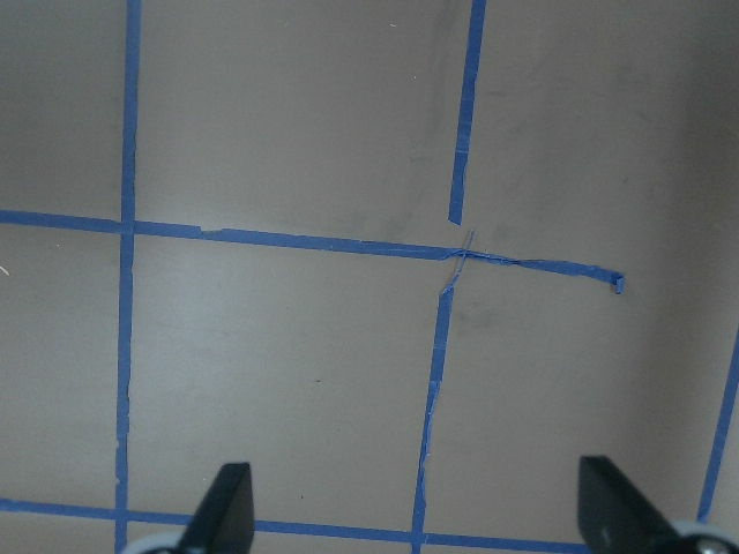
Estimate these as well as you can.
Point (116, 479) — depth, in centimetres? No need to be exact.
44 cm

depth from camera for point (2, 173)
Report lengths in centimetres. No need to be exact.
40 cm

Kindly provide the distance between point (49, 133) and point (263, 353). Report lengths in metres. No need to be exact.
0.23 m

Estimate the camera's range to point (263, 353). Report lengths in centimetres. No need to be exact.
42 cm

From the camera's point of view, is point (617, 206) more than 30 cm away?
yes

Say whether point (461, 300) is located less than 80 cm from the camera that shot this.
yes

